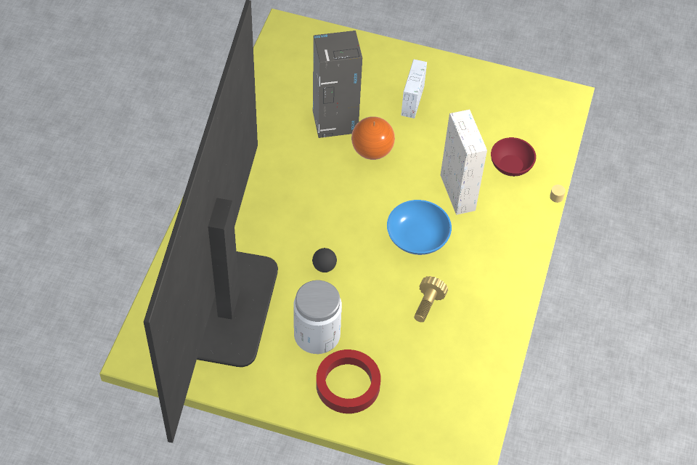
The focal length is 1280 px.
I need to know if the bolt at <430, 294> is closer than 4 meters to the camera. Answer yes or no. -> yes
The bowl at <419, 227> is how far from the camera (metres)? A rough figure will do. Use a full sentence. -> The camera sees the bowl at <419, 227> at a depth of 2.3 meters.
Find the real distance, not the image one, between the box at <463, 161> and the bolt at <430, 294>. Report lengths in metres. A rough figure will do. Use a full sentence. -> Measured in 3D, the distance from the box at <463, 161> to the bolt at <430, 294> is 0.2 meters.
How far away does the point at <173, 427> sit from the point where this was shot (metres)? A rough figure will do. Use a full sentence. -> The z-distance from the camera to the point at <173, 427> is 1.9 meters.
